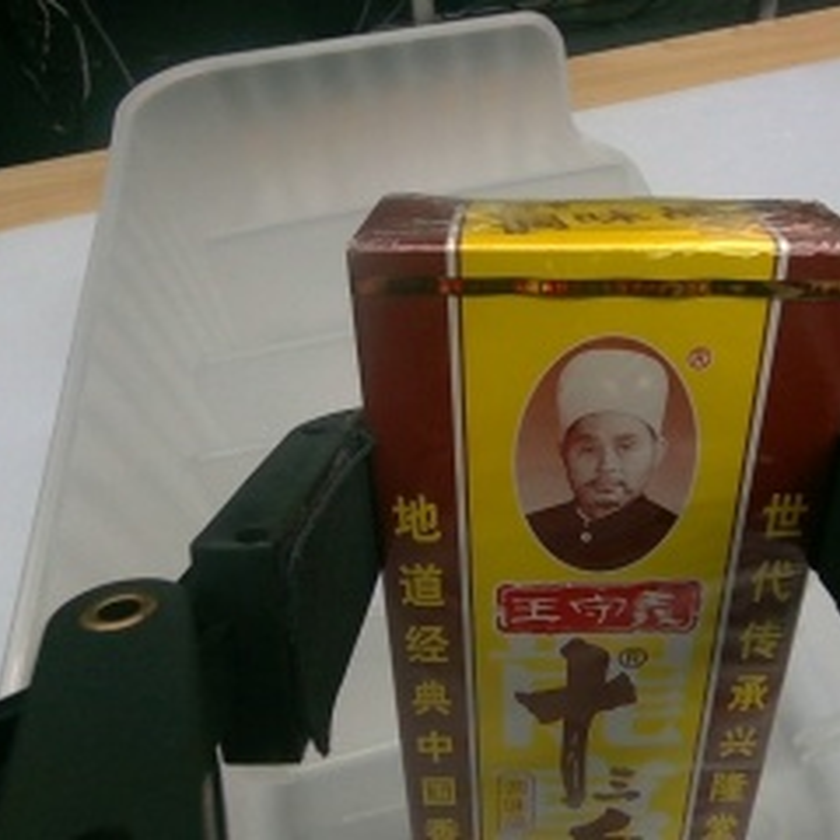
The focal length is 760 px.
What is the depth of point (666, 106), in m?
0.36
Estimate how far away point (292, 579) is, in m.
0.07
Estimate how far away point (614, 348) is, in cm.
8.3
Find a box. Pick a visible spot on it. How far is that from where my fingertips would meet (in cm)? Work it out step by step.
Where the fingertips would meet: pixel (590, 471), depth ≈ 11.4 cm
Box: pixel (610, 341), depth ≈ 8.3 cm
Forward = object depth - fingertip depth = 8.3 - 11.4 = -3.1 cm
Right of the fingertips ≈ 0.0 cm
Down from the fingertips ≈ -1.6 cm
Distance = √(forward² + right² + down²) = √((-3.1)² + 0.0² + (-1.6)²) = 3.5 cm
